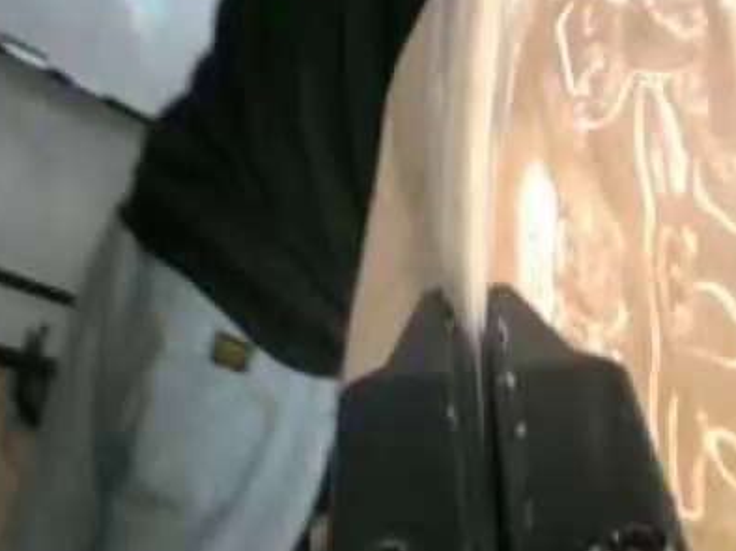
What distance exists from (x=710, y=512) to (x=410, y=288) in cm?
10.2

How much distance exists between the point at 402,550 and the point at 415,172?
75 mm

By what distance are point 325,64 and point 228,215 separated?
17.9 cm

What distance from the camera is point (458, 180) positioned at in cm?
14.3

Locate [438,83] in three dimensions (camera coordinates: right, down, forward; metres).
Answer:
(0.012, -0.024, 0.150)

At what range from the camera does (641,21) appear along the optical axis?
0.696 ft

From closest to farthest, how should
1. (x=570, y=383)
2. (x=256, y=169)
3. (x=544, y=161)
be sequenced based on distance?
(x=570, y=383), (x=544, y=161), (x=256, y=169)

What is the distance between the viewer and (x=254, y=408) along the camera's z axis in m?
1.103

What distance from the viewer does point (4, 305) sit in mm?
2818

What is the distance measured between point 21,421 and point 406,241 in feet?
9.406

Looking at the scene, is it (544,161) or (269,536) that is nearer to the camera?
(544,161)

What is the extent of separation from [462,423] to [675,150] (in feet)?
0.404

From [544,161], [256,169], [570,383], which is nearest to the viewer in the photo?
[570,383]

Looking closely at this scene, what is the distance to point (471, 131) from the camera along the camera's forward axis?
0.145 metres

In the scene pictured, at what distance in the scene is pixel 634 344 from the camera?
0.210 m

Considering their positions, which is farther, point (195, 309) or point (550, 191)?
point (195, 309)

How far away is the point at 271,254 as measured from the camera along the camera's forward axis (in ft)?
3.558

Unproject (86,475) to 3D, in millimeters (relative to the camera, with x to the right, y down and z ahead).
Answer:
(-359, 192, 1169)

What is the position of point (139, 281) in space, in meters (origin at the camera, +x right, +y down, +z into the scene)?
(-0.278, 0.005, 1.113)

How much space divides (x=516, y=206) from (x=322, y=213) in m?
0.891

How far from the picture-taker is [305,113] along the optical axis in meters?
1.048

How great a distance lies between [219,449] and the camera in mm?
1102

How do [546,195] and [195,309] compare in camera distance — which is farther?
[195,309]
